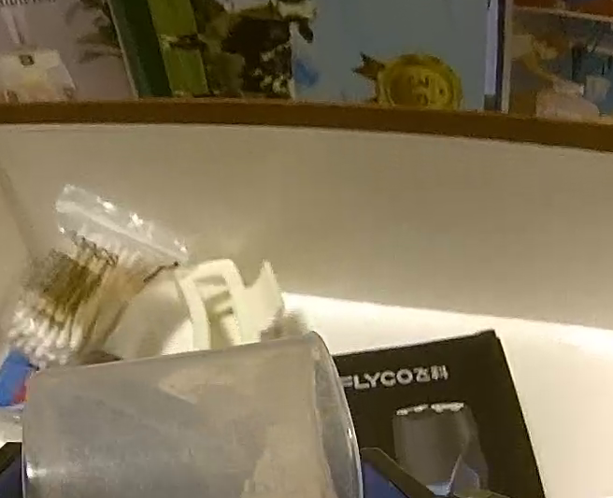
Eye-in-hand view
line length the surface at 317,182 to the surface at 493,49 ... 14 cm
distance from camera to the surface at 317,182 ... 30 cm
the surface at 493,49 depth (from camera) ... 36 cm
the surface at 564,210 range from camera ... 28 cm
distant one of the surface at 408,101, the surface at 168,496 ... The surface at 408,101
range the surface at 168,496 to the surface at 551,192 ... 21 cm
